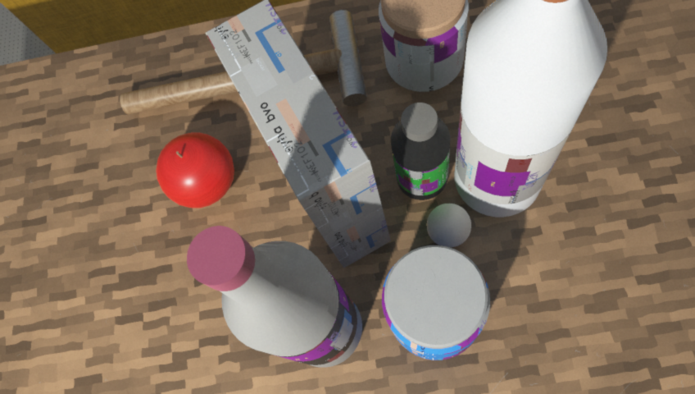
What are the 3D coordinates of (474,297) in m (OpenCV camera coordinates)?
(0.101, 0.080, 0.455)

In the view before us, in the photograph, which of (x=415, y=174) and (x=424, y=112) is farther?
(x=415, y=174)

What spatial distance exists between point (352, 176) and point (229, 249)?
13.4cm

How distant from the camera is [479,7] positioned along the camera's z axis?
2.164ft

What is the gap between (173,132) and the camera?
662 millimetres

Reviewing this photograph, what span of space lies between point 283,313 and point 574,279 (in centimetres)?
32.1

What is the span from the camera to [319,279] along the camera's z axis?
1.240 ft

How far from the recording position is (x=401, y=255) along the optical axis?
1.892 ft

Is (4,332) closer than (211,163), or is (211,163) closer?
(211,163)

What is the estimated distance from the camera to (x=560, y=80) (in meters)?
0.347

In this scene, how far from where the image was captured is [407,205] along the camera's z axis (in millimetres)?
593

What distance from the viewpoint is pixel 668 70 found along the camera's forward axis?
1.977 feet

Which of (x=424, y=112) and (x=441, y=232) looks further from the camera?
(x=441, y=232)

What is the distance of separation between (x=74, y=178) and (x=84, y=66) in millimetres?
149

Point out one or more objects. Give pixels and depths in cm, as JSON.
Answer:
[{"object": "box", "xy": [303, 131], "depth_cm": 40.0}, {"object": "bottle", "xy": [420, 152], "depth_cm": 49.6}, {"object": "hammer", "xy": [222, 84], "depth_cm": 64.7}, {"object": "jar", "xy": [435, 302], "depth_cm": 45.8}]

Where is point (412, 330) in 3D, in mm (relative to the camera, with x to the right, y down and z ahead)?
(52, 105, 453)

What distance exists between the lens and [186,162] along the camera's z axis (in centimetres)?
56.4

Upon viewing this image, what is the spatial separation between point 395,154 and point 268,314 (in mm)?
221
